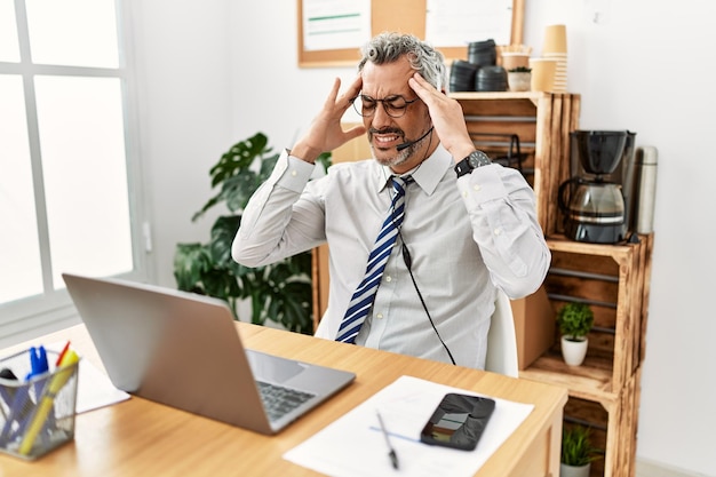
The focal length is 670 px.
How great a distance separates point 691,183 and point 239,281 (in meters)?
1.93

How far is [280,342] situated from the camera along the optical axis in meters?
1.35

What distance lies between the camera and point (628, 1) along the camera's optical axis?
2240mm

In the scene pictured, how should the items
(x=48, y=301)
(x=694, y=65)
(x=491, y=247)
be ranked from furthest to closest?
(x=48, y=301) > (x=694, y=65) > (x=491, y=247)

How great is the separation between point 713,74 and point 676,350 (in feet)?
3.06

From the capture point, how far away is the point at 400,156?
1662 millimetres

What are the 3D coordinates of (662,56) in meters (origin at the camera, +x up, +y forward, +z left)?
(0.60, 2.22, -1.01)

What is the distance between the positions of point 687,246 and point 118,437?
77.5 inches

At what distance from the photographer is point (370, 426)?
38.7 inches

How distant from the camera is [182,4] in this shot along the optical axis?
121 inches

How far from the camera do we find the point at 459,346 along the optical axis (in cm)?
157

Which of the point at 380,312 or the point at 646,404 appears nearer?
the point at 380,312

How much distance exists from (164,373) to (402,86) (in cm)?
92

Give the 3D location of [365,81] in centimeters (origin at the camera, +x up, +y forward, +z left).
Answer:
(39, 166, -2)

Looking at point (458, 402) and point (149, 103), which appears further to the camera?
point (149, 103)

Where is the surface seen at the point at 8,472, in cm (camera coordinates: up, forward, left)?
(-31, 88, 46)

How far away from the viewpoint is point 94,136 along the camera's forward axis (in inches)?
110

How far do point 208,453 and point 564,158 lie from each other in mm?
1762

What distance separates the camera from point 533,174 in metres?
2.43

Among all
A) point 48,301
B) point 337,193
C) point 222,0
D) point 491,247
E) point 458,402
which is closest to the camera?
point 458,402

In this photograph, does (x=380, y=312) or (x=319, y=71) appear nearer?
(x=380, y=312)

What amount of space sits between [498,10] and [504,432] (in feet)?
6.18

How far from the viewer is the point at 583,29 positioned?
2.32 metres
